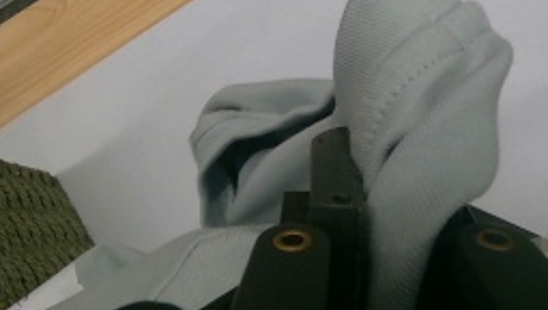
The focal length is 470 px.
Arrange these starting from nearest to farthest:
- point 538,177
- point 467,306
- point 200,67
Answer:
point 467,306 → point 538,177 → point 200,67

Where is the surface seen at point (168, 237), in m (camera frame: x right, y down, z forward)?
(-0.075, 0.060, 0.349)

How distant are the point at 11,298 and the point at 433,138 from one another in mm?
241

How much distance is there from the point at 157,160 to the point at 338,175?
28.9 cm

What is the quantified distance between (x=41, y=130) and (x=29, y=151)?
0.74 inches

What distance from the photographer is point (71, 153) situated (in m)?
0.37

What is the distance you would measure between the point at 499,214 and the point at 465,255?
0.28 m

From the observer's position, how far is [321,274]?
0.07m

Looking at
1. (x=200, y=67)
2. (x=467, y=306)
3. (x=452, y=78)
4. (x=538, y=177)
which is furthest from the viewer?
(x=200, y=67)

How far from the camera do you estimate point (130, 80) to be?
0.38 metres

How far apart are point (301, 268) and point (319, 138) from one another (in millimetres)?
51

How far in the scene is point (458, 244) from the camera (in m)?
0.07

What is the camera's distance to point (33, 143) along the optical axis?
14.88 inches

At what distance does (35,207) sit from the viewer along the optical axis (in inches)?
12.45

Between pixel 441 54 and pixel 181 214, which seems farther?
pixel 181 214

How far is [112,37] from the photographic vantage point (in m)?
0.41

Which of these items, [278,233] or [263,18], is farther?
[263,18]

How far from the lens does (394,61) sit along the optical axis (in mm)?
91

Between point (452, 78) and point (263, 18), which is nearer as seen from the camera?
point (452, 78)

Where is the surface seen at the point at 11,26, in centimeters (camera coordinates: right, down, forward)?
(-22.8, -11.2, 42.4)

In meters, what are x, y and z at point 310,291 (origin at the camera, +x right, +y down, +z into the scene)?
(0.005, 0.018, 0.063)

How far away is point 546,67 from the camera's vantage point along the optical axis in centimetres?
33.2
